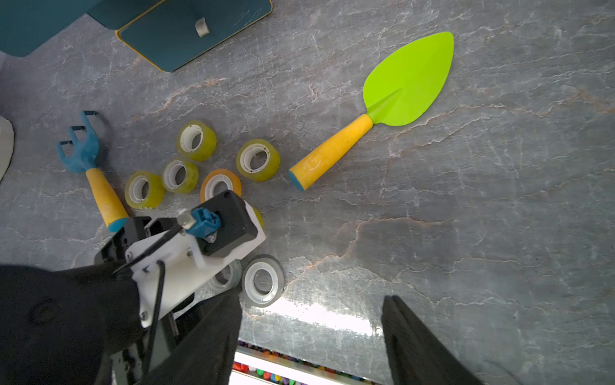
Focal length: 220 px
Straight-line distance, gripper fingertips to the yellow handle at pixel (308, 170)? Answer in centimetres. Leave out the unit.

13.3

I need to know whether the shovel at pixel (402, 86) is less than 10 centimetres from the hand's fingertips.

Nope

